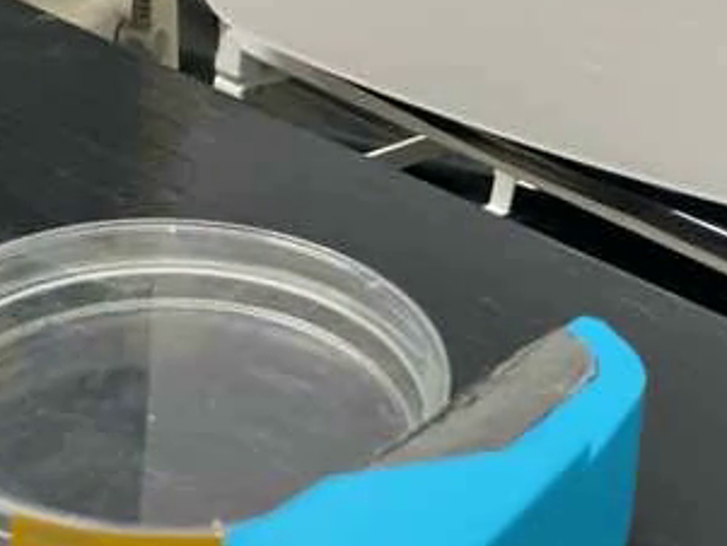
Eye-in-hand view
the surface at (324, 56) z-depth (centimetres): 36.9
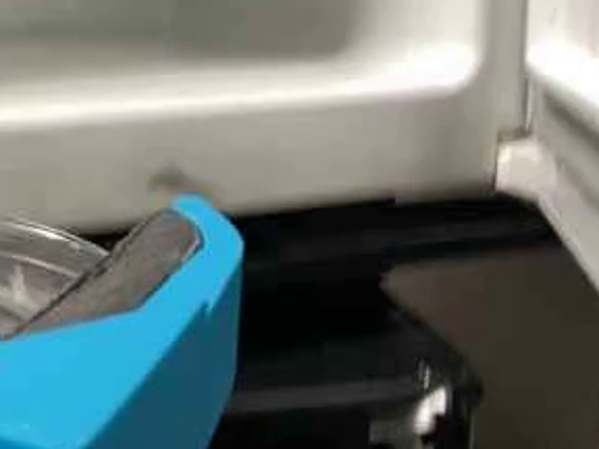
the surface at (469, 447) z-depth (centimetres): 26.6
